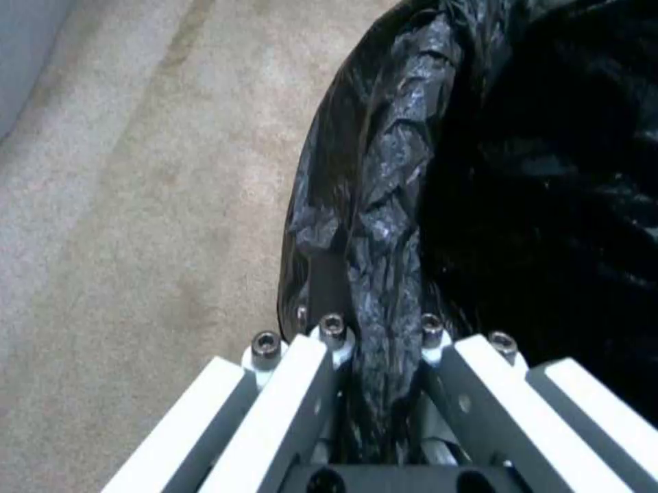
1. Work out how far the bin at (521, 171) is from the point at (17, 315). In centimetres, please. Leave out the unit.
51.3
